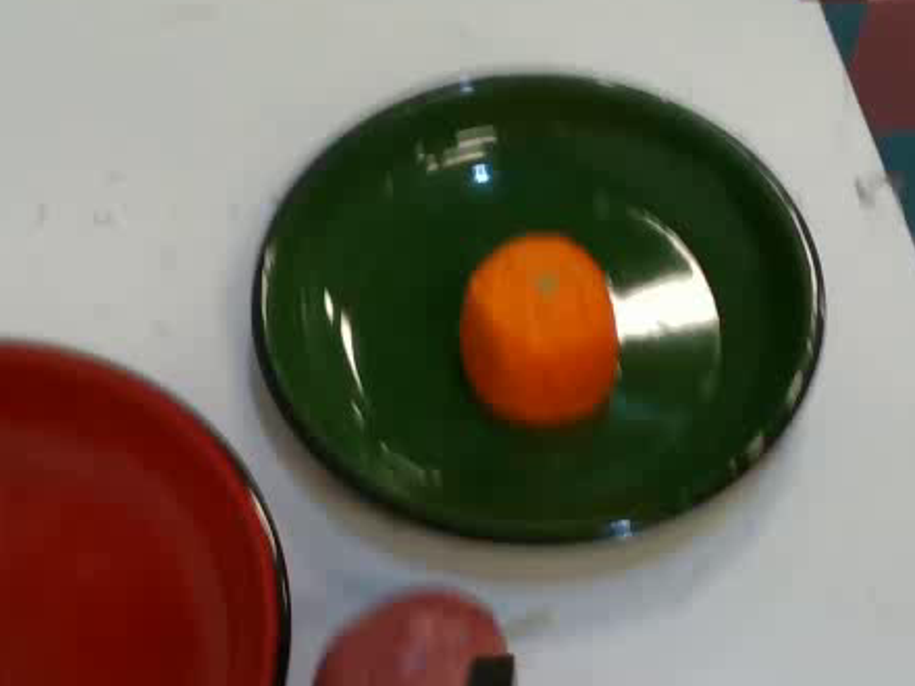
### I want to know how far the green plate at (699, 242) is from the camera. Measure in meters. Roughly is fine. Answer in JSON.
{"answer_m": 0.54}

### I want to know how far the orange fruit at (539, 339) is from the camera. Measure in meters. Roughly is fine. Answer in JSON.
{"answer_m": 0.46}

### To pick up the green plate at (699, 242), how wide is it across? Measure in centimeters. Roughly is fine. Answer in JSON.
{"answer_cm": 22}

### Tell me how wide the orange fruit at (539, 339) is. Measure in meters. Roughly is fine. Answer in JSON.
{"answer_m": 0.06}

